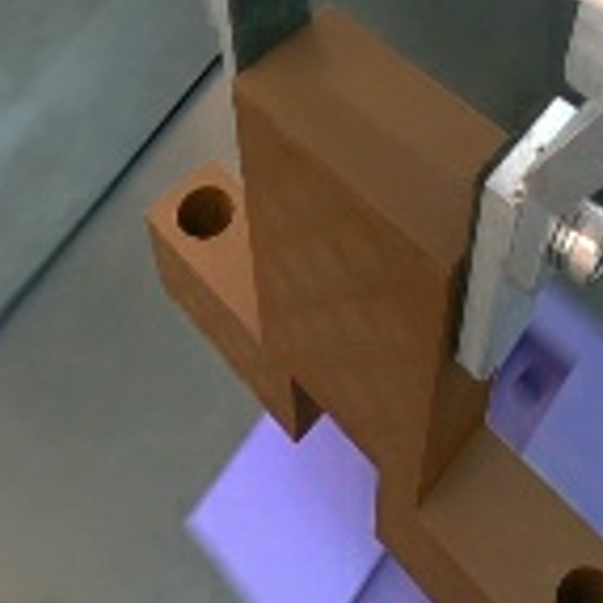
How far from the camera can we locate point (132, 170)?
0.560 m

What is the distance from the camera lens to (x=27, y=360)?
0.513m

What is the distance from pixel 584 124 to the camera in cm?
9.4

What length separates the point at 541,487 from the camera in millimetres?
173

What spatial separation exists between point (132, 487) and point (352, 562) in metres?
0.176

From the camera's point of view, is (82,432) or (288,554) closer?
(288,554)

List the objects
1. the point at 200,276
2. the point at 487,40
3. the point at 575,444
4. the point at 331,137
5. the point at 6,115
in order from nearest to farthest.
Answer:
the point at 331,137 → the point at 200,276 → the point at 575,444 → the point at 487,40 → the point at 6,115

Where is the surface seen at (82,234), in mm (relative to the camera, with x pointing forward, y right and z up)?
(546, -177, 40)

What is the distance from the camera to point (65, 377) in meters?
0.503

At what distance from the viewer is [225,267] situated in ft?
0.710

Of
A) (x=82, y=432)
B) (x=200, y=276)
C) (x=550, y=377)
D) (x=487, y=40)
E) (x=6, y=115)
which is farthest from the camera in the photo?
(x=6, y=115)

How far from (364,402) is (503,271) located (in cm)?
5.8

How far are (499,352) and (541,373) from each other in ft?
1.006

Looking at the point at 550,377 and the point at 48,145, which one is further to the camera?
the point at 48,145

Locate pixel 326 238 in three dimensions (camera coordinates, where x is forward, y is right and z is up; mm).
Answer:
(142, 6, 10)

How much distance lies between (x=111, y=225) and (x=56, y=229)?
0.140 ft

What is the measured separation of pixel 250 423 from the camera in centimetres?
46.5

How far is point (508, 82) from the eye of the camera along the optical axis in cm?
45.6

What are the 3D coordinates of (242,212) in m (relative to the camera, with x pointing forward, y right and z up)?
(0.229, -0.020, 0.022)

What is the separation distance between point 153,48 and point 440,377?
0.482m

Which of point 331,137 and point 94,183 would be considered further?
point 94,183

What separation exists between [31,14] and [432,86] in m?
0.471

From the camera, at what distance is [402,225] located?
4.78 inches
